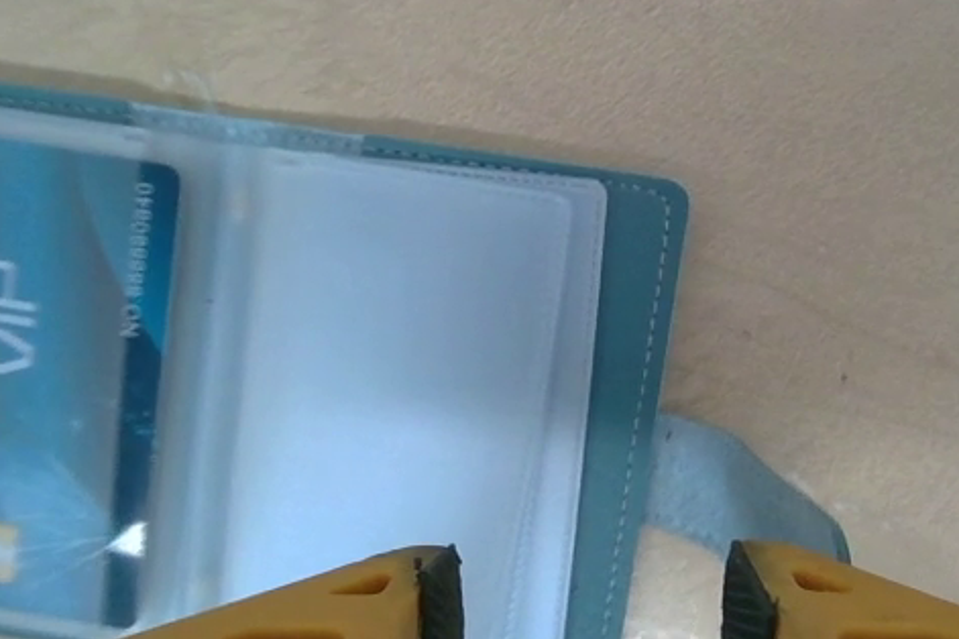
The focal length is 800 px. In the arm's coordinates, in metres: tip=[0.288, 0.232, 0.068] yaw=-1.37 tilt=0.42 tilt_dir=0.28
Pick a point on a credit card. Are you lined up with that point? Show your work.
Credit card: at (43, 359)
Going straight down, the gripper lands at: (605, 465)
Error right in the picture ≈ -0.099 m
Error up in the picture ≈ 0.020 m
Picture right, in the arm's axes = (cos(yaw), sin(yaw)) = (cos(-1.37), sin(-1.37)) = (0.199, -0.980)
Picture up, in the arm's axes = (-sin(yaw), cos(yaw)) = (0.980, 0.199)
Move = error right × picture right + error up × picture up = -0.099 × (0.199, -0.980) + 0.020 × (0.980, 0.199) = (0.000, 0.101) m
New position = tip + move = (0.288, 0.232) + (0.000, 0.101) = (0.288, 0.333) m
Distance to move = √(0.000² + 0.101²) = 0.101 m
Lined up (within 0.02 m)? 0.101 ≥ 0.02, so no
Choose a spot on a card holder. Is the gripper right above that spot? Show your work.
Card holder: at (644, 340)
Going straight down, the gripper lands at: (605, 465)
Error right in the picture ≈ 0.008 m
Error up in the picture ≈ 0.023 m
Picture right, in the arm's axes = (cos(yaw), sin(yaw)) = (cos(-1.37), sin(-1.37)) = (0.199, -0.980)
Picture up, in the arm's axes = (-sin(yaw), cos(yaw)) = (0.980, 0.199)
Move = error right × picture right + error up × picture up = 0.008 × (0.199, -0.980) + 0.023 × (0.980, 0.199) = (0.024, -0.003) m
New position = tip + move = (0.288, 0.232) + (0.024, -0.003) = (0.312, 0.229) m
Distance to move = √(0.024² + (-0.003)²) = 0.024 m
Lined up (within 0.02 m)? 0.024 ≥ 0.02, so no
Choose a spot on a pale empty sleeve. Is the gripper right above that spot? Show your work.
Pale empty sleeve: at (410, 422)
Going straight down, the gripper lands at: (605, 465)
Error right in the picture ≈ -0.034 m
Error up in the picture ≈ 0.009 m
Picture right, in the arm's axes = (cos(yaw), sin(yaw)) = (cos(-1.37), sin(-1.37)) = (0.199, -0.980)
Picture up, in the arm's axes = (-sin(yaw), cos(yaw)) = (0.980, 0.199)
Move = error right × picture right + error up × picture up = -0.034 × (0.199, -0.980) + 0.009 × (0.980, 0.199) = (0.002, 0.035) m
New position = tip + move = (0.288, 0.232) + (0.002, 0.035) = (0.290, 0.267) m
Distance to move = √(0.002² + 0.035²) = 0.035 m
Lined up (within 0.02 m)? 0.035 ≥ 0.02, so no
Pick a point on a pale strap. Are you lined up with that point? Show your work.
Pale strap: at (756, 493)
Going straight down, the gripper lands at: (605, 465)
Error right in the picture ≈ 0.027 m
Error up in the picture ≈ -0.006 m
Picture right, in the arm's axes = (cos(yaw), sin(yaw)) = (cos(-1.37), sin(-1.37)) = (0.199, -0.980)
Picture up, in the arm's axes = (-sin(yaw), cos(yaw)) = (0.980, 0.199)
Move = error right × picture right + error up × picture up = 0.027 × (0.199, -0.980) + (-0.006) × (0.980, 0.199) = (-0.001, -0.028) m
New position = tip + move = (0.288, 0.232) + (-0.001, -0.028) = (0.287, 0.204) m
Distance to move = √((-0.001)² + (-0.028)²) = 0.028 m
Lined up (within 0.02 m)? 0.028 ≥ 0.02, so no
